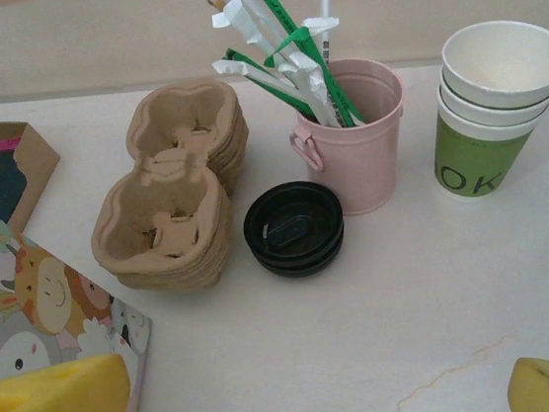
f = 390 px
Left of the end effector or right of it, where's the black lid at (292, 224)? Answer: left
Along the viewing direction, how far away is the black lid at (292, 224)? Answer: approx. 36cm
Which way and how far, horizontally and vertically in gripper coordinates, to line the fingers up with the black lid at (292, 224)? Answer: 2cm to the left, then 8cm down
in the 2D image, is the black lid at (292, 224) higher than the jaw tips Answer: yes
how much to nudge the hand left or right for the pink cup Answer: 3cm to the right
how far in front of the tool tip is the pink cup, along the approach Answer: approx. 26cm
